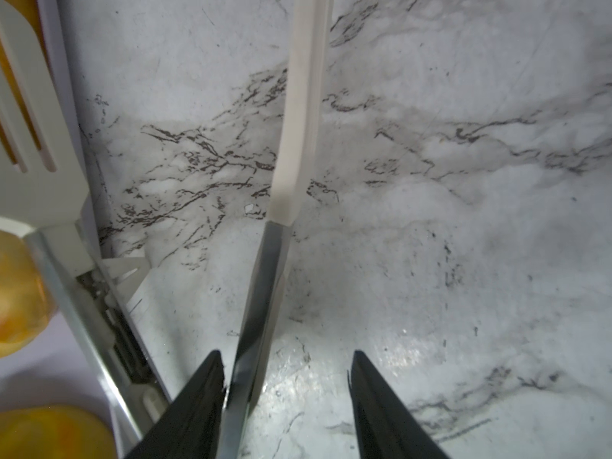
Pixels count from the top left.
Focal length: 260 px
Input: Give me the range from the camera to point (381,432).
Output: 6.6 cm
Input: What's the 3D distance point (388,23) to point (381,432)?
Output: 13.9 cm
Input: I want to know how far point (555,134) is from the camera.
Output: 11.0 cm
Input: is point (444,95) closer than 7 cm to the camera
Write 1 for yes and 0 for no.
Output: 0
